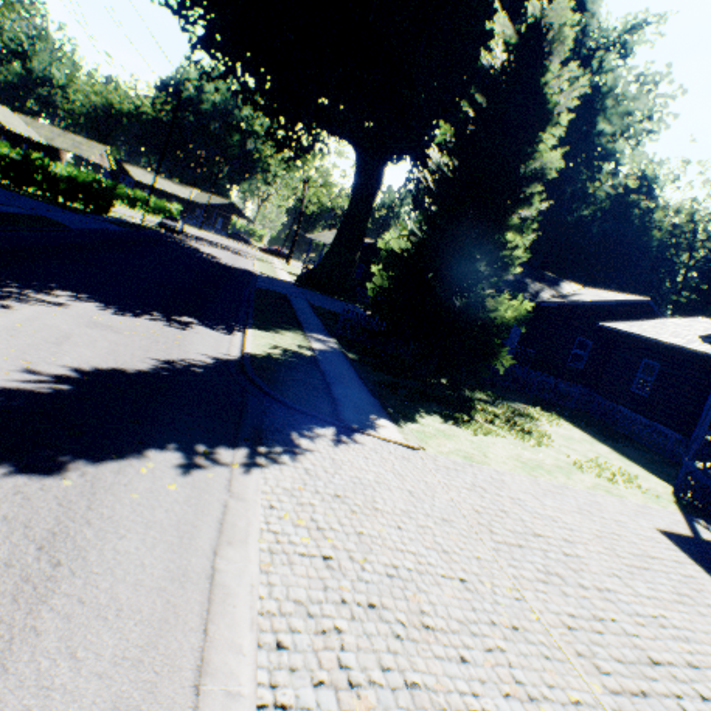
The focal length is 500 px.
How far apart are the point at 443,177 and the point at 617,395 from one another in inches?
549

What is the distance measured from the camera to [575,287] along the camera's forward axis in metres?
29.3

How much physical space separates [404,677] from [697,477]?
501 inches

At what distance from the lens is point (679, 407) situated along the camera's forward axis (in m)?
19.4

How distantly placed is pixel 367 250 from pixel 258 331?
39651 millimetres

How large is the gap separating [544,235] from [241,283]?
3014 centimetres

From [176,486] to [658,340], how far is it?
2037cm

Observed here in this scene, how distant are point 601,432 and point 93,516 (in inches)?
763

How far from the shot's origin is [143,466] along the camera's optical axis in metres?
6.19

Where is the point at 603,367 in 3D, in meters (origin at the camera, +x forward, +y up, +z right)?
(26.06, -0.63, 13.67)

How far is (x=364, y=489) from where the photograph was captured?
7.29m

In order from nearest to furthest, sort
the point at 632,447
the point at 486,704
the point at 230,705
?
the point at 230,705 < the point at 486,704 < the point at 632,447

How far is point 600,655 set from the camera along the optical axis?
5.24 metres

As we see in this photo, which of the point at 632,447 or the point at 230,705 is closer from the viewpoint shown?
the point at 230,705

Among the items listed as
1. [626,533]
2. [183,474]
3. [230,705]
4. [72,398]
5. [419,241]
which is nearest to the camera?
[230,705]

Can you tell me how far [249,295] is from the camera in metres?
24.9

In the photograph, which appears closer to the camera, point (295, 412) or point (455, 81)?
point (295, 412)

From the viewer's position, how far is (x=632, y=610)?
6378 millimetres

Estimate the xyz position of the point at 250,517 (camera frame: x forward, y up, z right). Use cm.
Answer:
(579, -179, -113)

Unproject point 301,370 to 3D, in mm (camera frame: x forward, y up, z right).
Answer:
(12981, -351, -1309)

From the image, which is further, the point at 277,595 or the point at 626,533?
the point at 626,533

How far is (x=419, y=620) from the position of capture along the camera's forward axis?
4.86 metres

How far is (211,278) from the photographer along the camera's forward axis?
26.4 m
